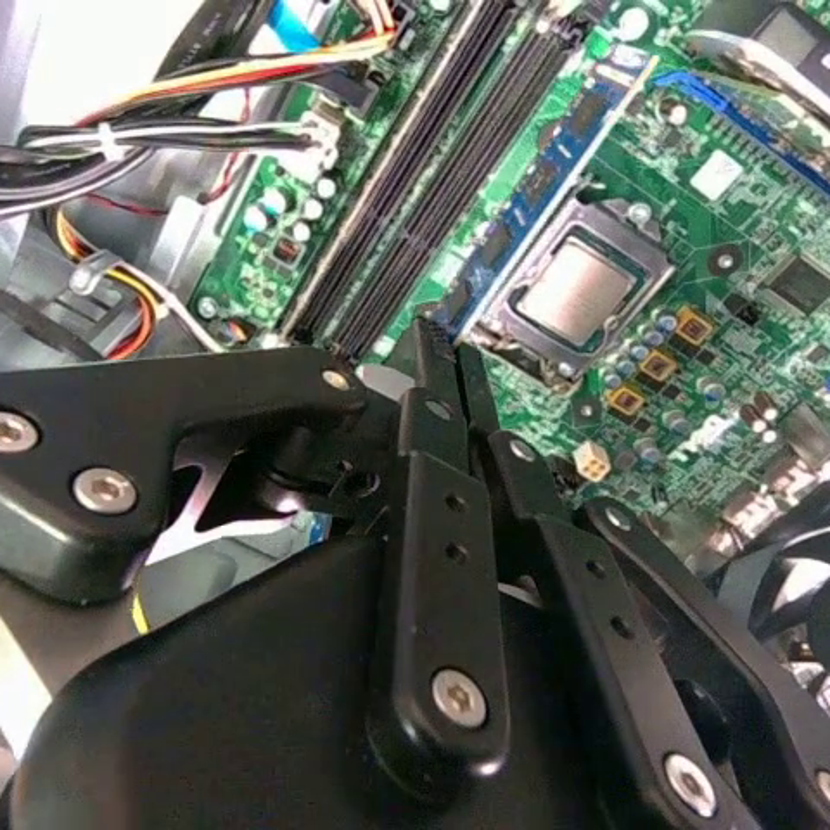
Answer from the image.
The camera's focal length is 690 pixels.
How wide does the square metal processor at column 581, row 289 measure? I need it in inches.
The square metal processor at column 581, row 289: about 1.2 inches.

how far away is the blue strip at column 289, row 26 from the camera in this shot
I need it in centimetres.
Looks like 17.7 centimetres.

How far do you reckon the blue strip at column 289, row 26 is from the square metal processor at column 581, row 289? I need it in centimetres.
Approximately 12.9 centimetres.

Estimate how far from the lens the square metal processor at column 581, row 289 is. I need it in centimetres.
Around 24.4 centimetres.

